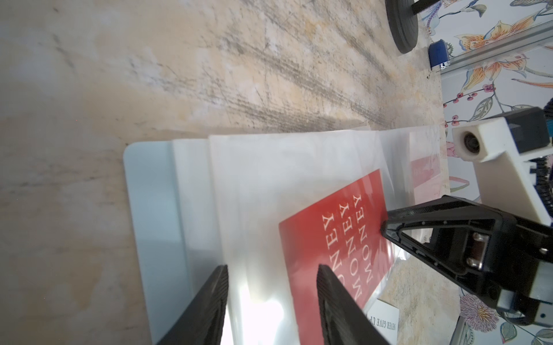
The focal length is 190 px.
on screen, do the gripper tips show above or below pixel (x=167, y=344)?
In the frame, the gripper tips are above pixel (x=167, y=344).
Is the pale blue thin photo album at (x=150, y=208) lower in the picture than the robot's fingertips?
No.
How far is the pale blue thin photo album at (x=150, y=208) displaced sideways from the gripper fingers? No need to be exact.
Roughly 2 inches left.
